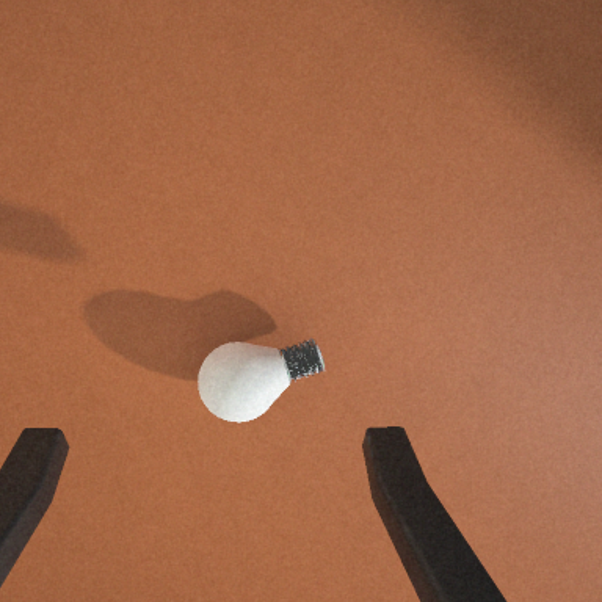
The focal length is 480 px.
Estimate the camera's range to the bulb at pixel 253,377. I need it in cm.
roughly 13.7 centimeters
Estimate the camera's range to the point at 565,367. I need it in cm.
roughly 19.5 centimeters
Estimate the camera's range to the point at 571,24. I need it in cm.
roughly 15.3 centimeters
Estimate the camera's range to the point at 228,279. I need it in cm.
roughly 15.0 centimeters
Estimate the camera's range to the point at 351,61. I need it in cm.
roughly 14.0 centimeters
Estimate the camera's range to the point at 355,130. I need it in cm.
roughly 14.6 centimeters
